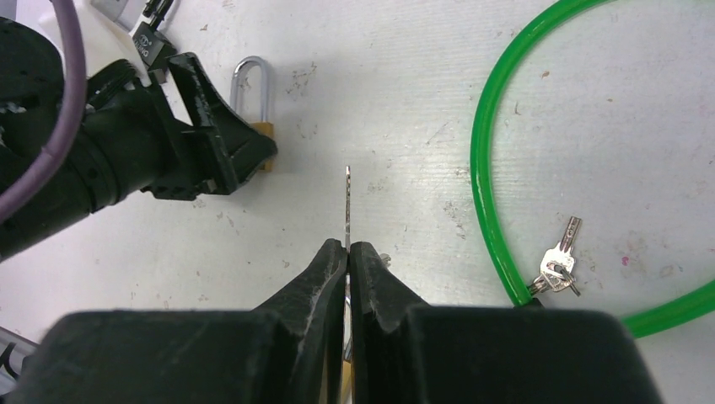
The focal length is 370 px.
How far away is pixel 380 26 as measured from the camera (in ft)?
1.001

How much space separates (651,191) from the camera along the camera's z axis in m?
0.219

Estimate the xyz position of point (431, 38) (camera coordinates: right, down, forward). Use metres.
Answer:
(0.060, -0.128, 0.285)

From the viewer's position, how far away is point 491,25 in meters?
0.265

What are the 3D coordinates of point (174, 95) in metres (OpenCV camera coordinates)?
(-0.207, -0.121, 0.417)

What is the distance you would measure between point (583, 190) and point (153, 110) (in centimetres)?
28.4

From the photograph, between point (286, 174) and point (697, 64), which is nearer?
point (697, 64)

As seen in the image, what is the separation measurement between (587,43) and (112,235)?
0.529 m

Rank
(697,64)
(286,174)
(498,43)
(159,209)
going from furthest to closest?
1. (159,209)
2. (286,174)
3. (498,43)
4. (697,64)

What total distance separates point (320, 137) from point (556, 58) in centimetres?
19.0

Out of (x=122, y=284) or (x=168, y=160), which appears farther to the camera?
(x=122, y=284)

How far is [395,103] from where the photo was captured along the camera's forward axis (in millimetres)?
295

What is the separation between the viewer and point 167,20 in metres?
0.428

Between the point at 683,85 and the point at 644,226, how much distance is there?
0.284 feet

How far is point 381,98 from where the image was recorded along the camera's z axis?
0.989 feet

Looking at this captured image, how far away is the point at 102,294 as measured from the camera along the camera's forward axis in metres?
0.462

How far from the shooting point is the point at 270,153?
0.329m
